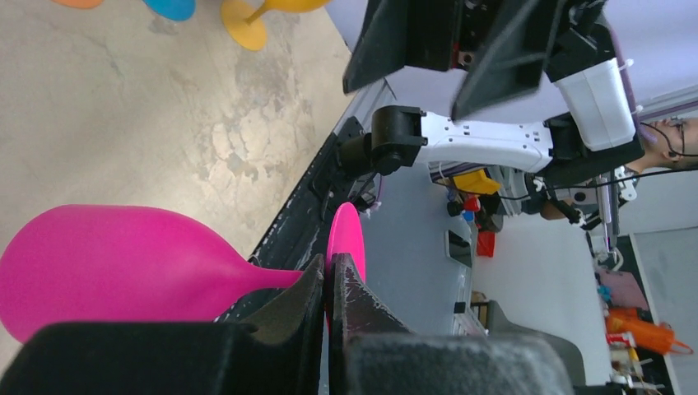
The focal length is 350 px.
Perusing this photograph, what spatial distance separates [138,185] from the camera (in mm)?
334

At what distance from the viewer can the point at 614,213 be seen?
633 millimetres

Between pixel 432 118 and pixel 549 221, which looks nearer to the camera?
pixel 432 118

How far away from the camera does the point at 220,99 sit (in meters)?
0.431

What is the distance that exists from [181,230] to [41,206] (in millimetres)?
184

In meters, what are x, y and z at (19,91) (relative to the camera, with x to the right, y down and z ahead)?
(-0.265, -0.086, 0.277)

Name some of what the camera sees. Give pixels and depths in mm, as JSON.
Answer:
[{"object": "bowl", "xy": [107, 272], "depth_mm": 160}]

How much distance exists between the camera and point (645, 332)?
2.201m

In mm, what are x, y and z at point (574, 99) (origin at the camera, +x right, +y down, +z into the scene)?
(247, -113, 392)

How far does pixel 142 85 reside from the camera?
14.04 inches

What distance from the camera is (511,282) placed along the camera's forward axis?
2825 millimetres

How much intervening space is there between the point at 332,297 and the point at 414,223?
67.5 centimetres

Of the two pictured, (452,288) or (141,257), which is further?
(452,288)

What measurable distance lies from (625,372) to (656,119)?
2.214 metres

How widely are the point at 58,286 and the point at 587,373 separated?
8.835 feet

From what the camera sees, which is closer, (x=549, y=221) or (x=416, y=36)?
(x=416, y=36)

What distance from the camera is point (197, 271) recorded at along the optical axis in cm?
16.9

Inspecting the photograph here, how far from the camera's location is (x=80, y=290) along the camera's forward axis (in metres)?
0.158
